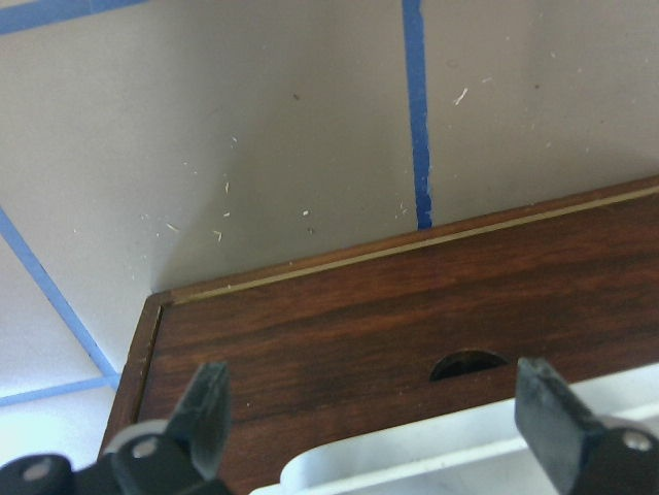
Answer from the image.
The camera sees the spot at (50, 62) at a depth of 222 millimeters.
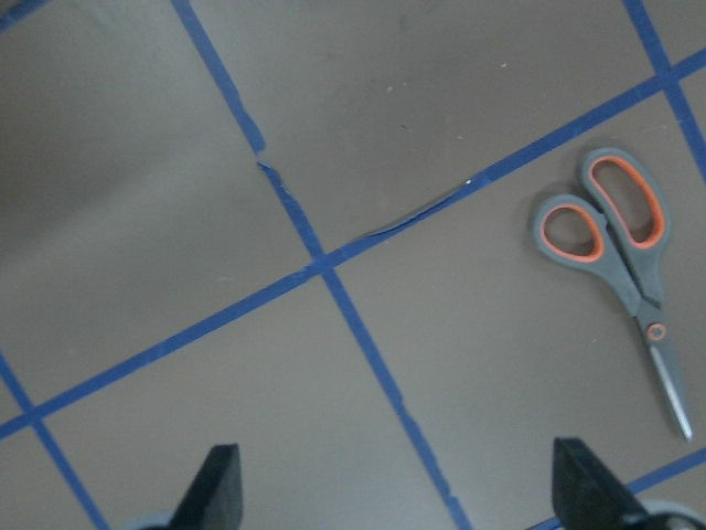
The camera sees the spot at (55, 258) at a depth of 340 millimeters.
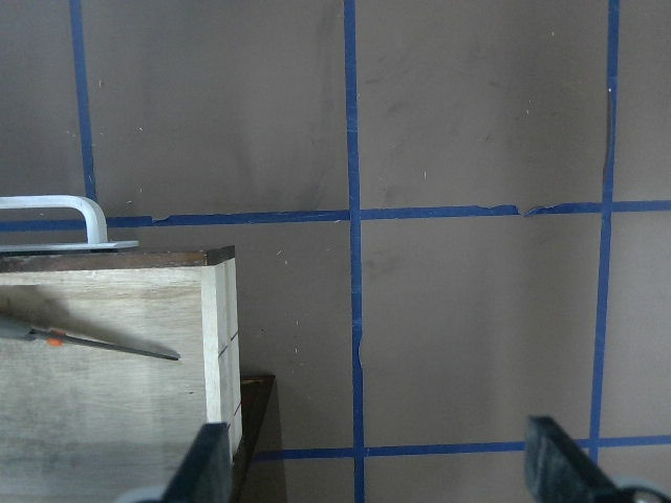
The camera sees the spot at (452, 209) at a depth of 449 millimeters.
